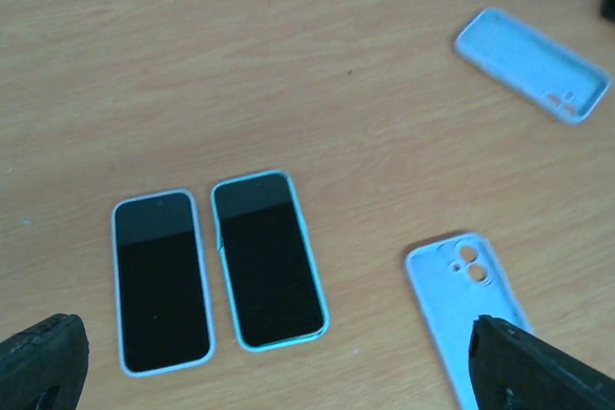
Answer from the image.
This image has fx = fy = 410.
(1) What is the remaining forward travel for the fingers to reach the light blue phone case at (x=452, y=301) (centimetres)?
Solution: About 20.4 centimeters.
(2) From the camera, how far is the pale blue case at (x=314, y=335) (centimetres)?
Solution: About 33.1 centimeters.
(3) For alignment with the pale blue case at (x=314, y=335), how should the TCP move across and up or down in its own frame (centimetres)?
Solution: 2.8 centimeters right / 17.6 centimeters down.
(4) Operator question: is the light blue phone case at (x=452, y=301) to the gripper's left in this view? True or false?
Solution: False.
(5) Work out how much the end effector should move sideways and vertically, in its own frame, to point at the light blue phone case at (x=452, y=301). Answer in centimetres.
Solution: 14.6 centimeters right / 16.1 centimeters down.
